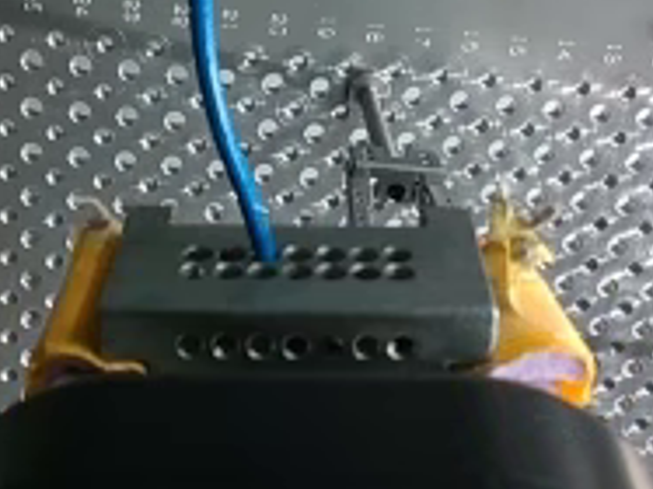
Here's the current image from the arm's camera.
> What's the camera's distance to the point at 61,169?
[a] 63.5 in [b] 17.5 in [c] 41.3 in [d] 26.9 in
[b]
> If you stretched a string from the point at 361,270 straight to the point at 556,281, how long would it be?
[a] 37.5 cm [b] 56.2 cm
[a]
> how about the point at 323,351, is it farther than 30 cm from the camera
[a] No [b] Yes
[a]
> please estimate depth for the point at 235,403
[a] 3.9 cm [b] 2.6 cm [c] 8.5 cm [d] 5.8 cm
[c]
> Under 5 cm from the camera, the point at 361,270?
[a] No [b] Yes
[a]
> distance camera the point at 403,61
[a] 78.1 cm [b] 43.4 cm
[b]
